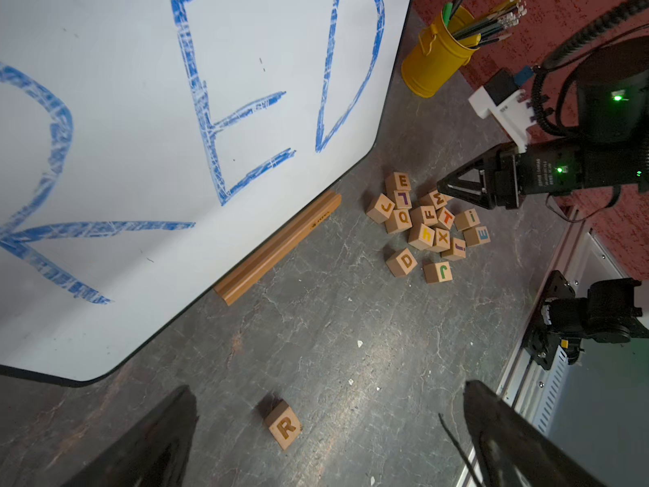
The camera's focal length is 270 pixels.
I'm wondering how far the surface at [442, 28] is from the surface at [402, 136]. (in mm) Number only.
169
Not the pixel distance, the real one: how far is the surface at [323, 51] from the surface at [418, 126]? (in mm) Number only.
381
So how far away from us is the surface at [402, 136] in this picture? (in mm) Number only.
520
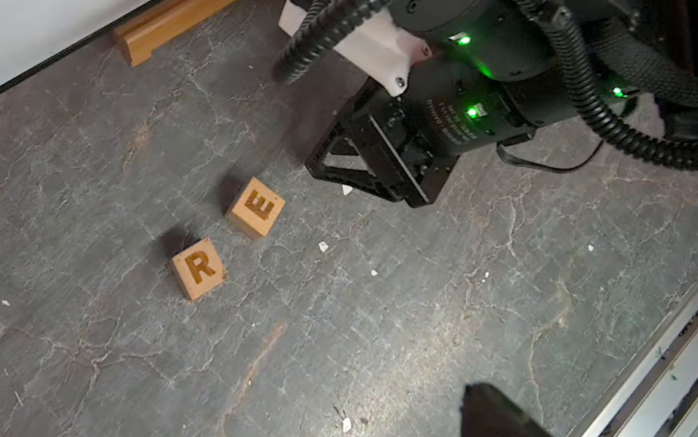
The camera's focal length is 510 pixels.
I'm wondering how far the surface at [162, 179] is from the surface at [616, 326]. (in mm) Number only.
383
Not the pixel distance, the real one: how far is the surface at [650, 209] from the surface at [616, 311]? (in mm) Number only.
96
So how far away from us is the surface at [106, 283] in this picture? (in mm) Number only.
341
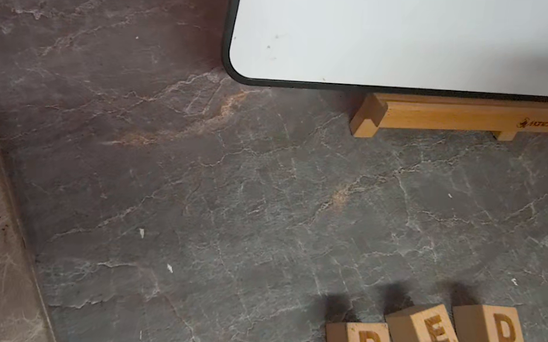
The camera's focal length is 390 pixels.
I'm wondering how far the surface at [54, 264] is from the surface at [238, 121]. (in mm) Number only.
162
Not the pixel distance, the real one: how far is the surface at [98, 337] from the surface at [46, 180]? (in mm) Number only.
99
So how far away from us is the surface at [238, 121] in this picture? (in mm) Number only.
314
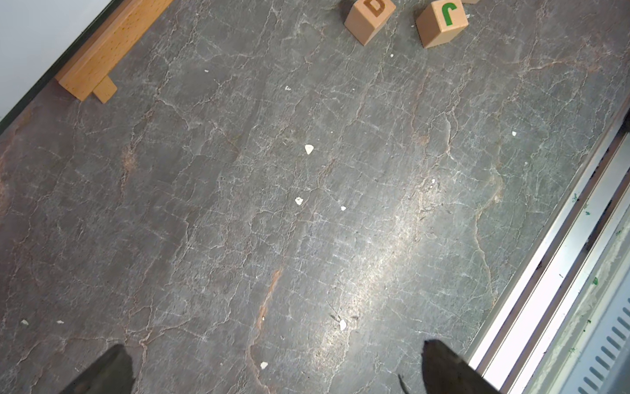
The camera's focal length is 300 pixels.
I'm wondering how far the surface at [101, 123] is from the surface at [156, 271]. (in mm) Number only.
137
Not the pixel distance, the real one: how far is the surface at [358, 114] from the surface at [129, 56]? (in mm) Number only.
226
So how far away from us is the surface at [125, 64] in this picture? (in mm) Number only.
254
